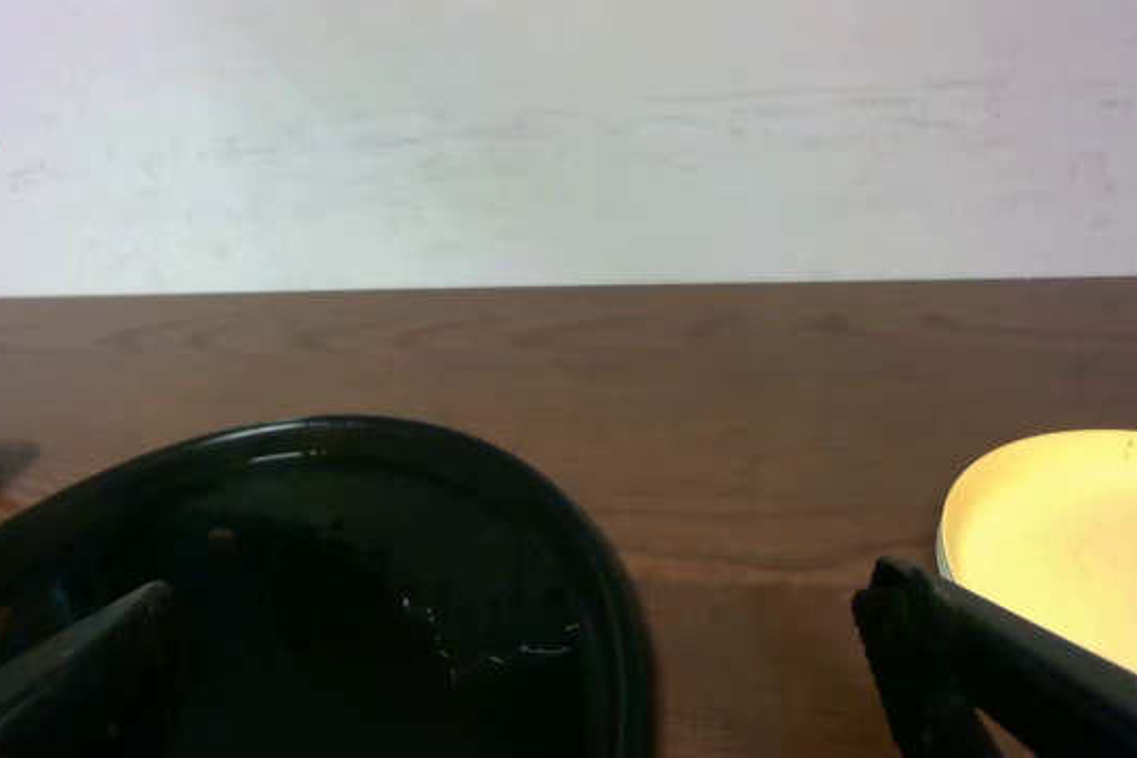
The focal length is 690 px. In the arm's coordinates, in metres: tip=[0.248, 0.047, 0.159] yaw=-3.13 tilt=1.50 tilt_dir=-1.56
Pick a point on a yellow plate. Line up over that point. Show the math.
Yellow plate: at (1062, 537)
Going straight down, the gripper lands: below the image
Offset right in the image ≈ 0.237 m
Offset up in the image ≈ 0.171 m
Image right, in the arm's axes = (cos(yaw), sin(yaw)) = (cos(-3.13), sin(-3.13)) = (-1.000, -0.012)
Image up, in the arm's axes = (-sin(yaw), cos(yaw)) = (0.012, -1.000)
Move = offset right × image right + offset up × image up = 0.237 × (-1.000, -0.012) + 0.171 × (0.012, -1.000) = (-0.235, -0.174) m
Target = tip + move = (0.248, 0.047) + (-0.235, -0.174) = (0.013, -0.127) m
Length of the move = √((-0.235)² + (-0.174)²) = 0.292 m
Lined up already (within 0.02 m)? 0.292 ≥ 0.02, so no
